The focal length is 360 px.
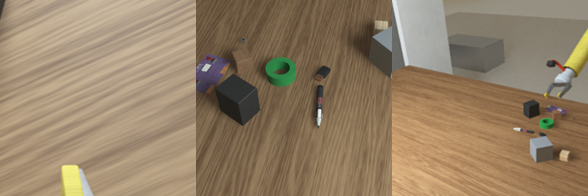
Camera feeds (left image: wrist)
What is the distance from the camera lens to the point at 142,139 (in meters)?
0.155

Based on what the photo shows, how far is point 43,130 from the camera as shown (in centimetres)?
16.6

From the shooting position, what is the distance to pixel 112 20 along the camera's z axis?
20.2 cm

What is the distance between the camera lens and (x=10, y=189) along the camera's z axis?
0.150 meters
